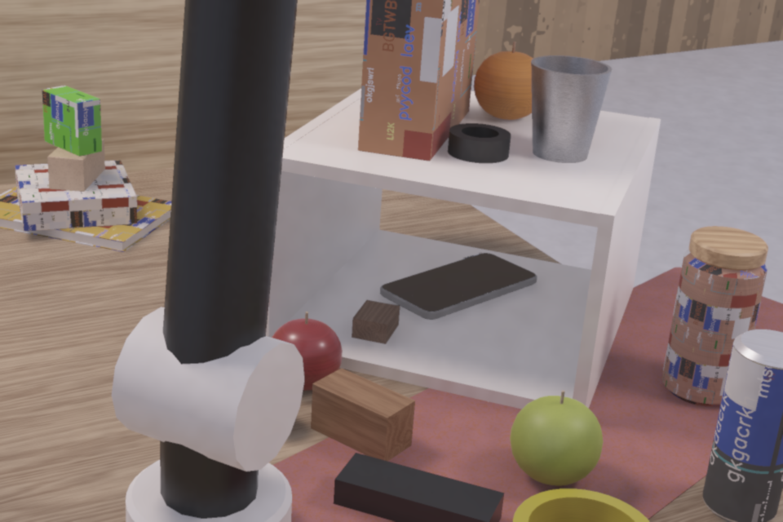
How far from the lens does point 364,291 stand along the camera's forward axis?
1117 millimetres

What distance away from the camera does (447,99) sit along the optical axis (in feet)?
3.238

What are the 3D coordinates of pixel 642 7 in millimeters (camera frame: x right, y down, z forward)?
(1086, -1097, 5018)

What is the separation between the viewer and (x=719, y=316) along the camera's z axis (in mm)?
938

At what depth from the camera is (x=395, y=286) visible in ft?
3.649

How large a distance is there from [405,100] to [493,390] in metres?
0.248

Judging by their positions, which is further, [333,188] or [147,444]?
[333,188]

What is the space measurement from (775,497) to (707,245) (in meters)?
0.212

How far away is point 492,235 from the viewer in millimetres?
1307

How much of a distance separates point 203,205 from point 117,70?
756 millimetres

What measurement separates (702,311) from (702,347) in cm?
3.2

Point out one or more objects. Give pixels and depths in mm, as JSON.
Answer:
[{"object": "can", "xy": [749, 432], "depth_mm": 794}, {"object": "block", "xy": [362, 414], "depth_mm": 865}]

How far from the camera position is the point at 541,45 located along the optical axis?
15.624 ft

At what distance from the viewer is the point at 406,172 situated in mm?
929

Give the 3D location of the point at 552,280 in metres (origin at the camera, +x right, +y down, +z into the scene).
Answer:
(0.163, 0.020, 1.170)

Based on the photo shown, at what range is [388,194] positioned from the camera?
140.7 centimetres

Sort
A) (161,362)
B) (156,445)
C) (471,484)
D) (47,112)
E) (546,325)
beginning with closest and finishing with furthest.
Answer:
(161,362), (471,484), (156,445), (546,325), (47,112)

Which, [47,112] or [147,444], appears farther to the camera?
[47,112]
